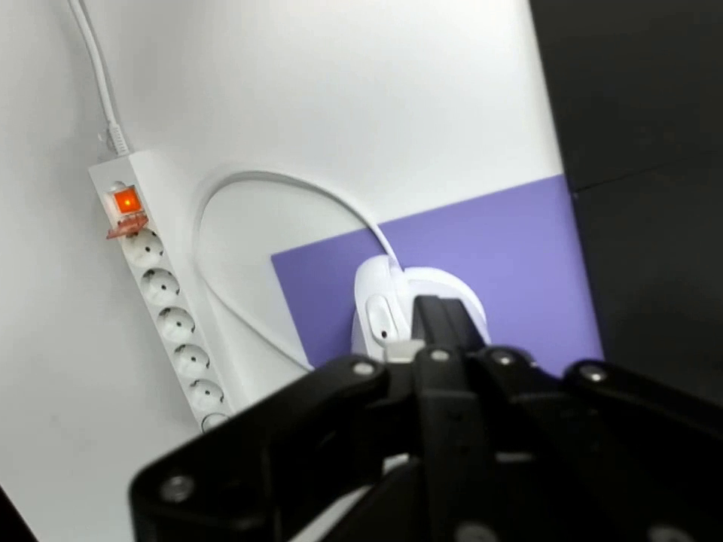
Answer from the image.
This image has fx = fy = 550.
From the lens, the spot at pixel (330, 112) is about 50.7 cm away.
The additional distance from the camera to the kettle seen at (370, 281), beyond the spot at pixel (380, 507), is 32.1 cm.
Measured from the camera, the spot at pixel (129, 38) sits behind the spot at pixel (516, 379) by 37.7 cm.
